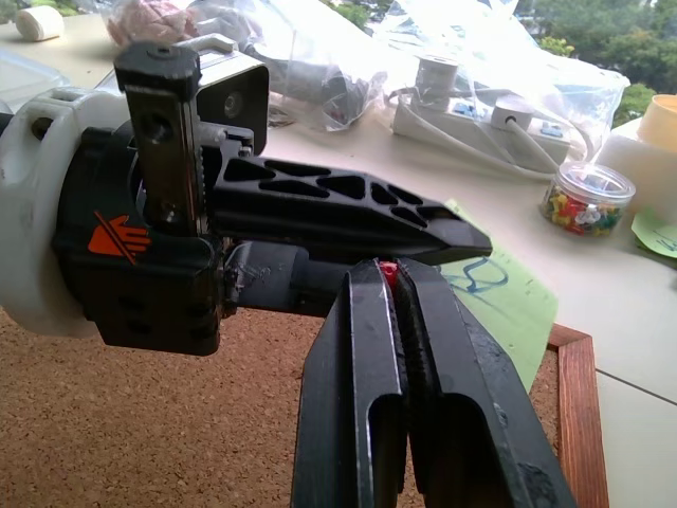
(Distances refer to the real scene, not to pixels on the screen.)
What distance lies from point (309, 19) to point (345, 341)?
408mm

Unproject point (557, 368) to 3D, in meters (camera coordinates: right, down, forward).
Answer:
(0.119, 0.061, 0.218)

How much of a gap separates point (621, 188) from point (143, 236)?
35.4cm

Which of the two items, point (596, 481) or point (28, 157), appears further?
point (596, 481)

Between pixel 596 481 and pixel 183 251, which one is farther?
pixel 596 481

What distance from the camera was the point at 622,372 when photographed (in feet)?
0.745

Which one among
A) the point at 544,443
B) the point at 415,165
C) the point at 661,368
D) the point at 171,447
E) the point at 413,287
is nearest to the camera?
the point at 544,443

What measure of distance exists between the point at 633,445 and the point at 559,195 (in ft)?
0.653

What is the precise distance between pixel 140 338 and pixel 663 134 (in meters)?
0.373

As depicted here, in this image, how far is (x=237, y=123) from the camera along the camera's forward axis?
0.469 feet

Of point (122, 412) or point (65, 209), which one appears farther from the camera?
point (122, 412)

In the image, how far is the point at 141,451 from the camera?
16.4cm

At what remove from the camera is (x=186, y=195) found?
0.304 ft

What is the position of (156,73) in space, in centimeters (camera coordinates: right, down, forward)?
(-3.3, -3.3, 7.6)

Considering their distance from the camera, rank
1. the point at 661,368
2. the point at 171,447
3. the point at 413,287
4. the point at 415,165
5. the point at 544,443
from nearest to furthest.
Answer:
1. the point at 544,443
2. the point at 413,287
3. the point at 171,447
4. the point at 661,368
5. the point at 415,165

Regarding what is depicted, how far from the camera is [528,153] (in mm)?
388

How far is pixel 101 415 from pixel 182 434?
0.036m

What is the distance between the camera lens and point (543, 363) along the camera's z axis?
0.719 feet

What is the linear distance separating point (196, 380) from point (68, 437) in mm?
53

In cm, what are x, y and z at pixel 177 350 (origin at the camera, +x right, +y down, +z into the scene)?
(-4.2, 2.6, 10.9)

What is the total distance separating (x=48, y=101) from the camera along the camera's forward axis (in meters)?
0.094

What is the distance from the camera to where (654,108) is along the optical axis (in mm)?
309

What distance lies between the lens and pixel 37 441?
0.162m
